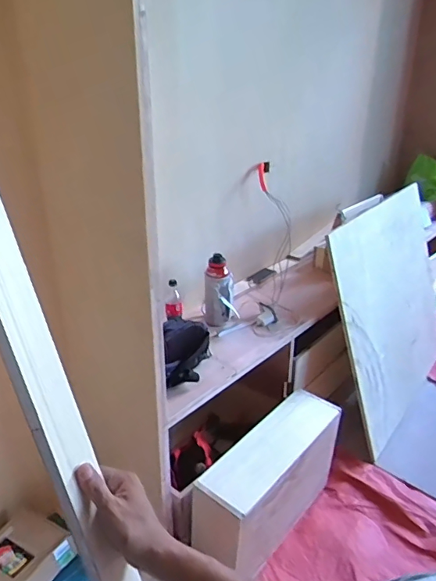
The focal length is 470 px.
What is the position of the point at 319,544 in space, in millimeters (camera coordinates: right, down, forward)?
(353, 879, 1608)

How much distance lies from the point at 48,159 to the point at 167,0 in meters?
0.745

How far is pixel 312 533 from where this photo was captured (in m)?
1.629

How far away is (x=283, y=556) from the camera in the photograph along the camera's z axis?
1.590 metres

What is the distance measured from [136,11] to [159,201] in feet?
3.421

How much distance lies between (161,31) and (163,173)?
1.694ft

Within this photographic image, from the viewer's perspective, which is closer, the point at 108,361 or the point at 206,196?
the point at 108,361

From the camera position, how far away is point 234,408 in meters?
1.937

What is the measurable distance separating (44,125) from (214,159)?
2.664 ft

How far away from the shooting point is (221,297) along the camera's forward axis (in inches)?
67.15

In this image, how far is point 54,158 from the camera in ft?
4.177

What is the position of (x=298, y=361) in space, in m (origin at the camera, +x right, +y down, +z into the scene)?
(0.320, 0.285, 1.855)

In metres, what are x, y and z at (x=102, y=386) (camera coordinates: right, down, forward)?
(-0.386, 0.320, 1.556)

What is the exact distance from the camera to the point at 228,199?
1.984m

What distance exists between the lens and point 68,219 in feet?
4.430

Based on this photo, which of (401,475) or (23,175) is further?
(401,475)

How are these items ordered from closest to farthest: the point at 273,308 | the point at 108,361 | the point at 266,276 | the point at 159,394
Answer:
the point at 159,394, the point at 108,361, the point at 273,308, the point at 266,276

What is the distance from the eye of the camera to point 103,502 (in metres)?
0.482

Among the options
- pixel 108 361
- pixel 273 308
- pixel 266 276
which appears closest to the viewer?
pixel 108 361

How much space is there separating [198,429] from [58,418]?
1.259 m

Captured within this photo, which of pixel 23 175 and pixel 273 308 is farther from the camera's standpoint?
pixel 273 308

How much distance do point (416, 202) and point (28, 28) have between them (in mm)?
2008

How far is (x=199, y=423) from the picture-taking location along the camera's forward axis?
1717 millimetres
